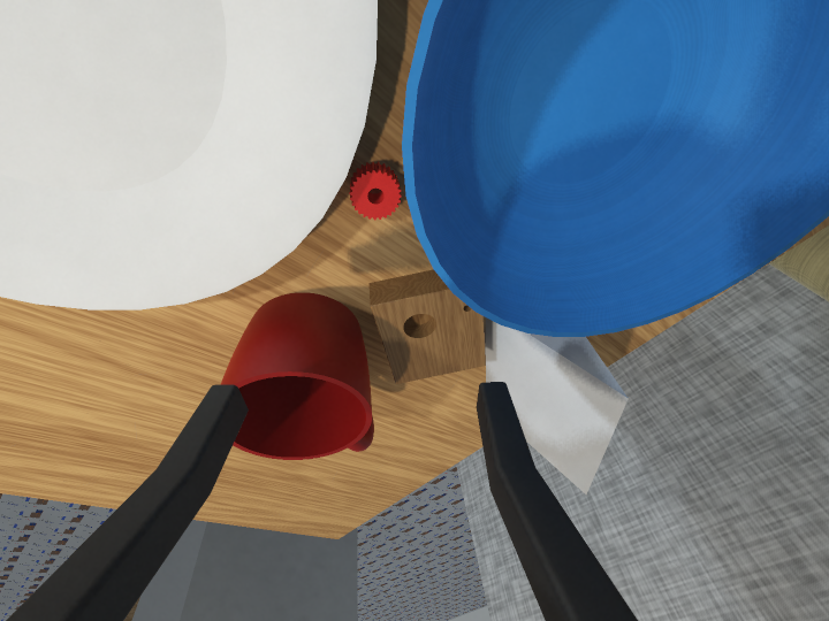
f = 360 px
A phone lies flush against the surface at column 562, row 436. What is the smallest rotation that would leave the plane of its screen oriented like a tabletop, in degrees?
61

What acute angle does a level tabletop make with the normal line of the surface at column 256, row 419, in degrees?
2

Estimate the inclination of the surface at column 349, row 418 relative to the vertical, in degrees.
1

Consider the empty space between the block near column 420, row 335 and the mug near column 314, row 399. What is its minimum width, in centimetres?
1.1

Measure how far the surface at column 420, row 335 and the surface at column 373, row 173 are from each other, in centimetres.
9.6

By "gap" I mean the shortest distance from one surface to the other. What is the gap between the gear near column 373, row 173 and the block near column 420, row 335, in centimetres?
4.2

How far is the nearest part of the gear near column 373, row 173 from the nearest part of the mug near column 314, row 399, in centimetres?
5.7

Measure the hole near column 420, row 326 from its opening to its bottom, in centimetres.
1.1

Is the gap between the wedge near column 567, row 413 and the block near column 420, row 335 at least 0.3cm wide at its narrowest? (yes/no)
yes

